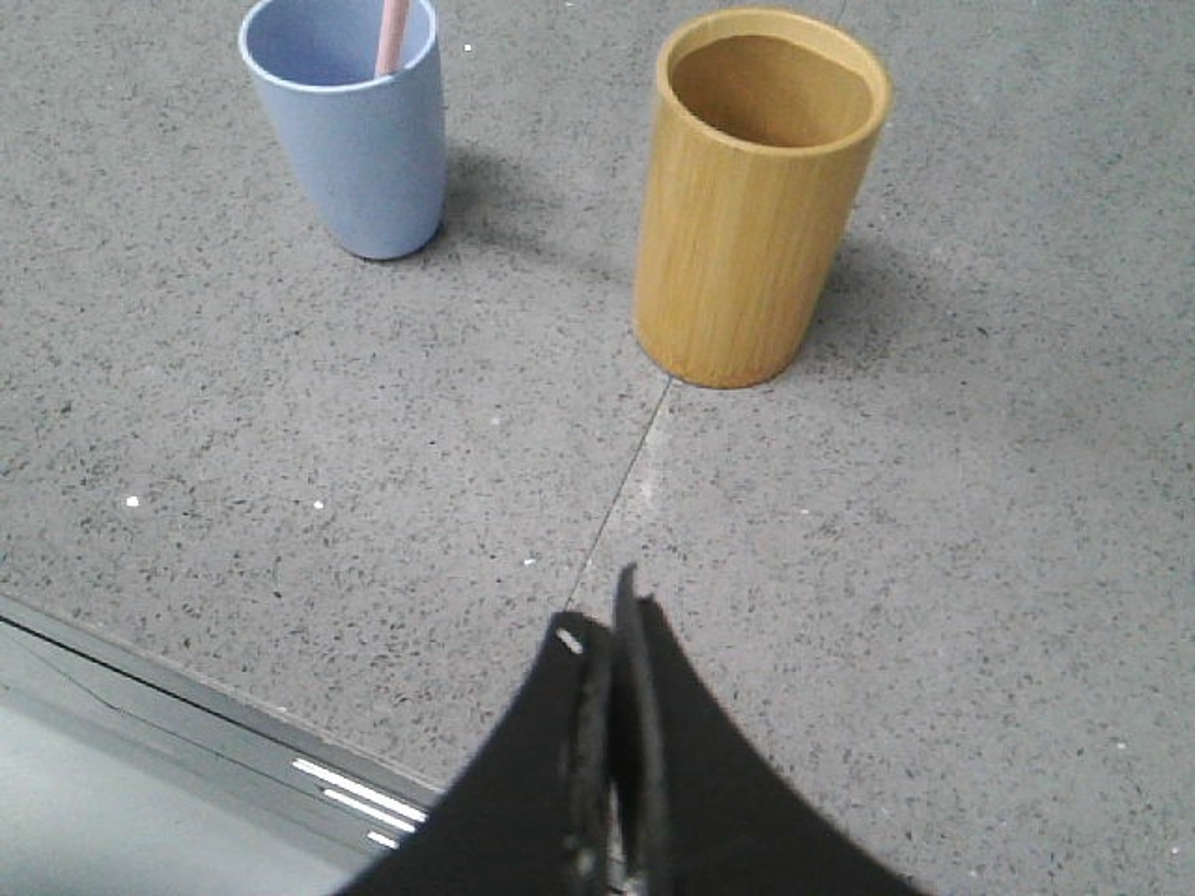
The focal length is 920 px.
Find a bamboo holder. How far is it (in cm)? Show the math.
Position in the image: (773, 101)
Edge pixels: (651, 163), (840, 233)
Size in the image = sqrt((840 - 651)^2 + (233 - 163)^2) = 202 px
Real size ≈ 7.5 cm
Distance from the camera = focal length * real size / size in the image = 920 * 7.5 / 202 = 34.2 cm
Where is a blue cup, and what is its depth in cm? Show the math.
Position in the image: (359, 135)
Edge pixels: (276, 132), (443, 123)
Size in the image = sqrt((443 - 276)^2 + (132 - 123)^2) = 167 px
Real size ≈ 6.8 cm
Distance from the camera = focal length * real size / size in the image = 920 * 6.8 / 167 = 37.5 cm
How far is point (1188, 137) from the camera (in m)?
0.511
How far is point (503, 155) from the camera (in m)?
0.489
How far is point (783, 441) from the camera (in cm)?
39.2
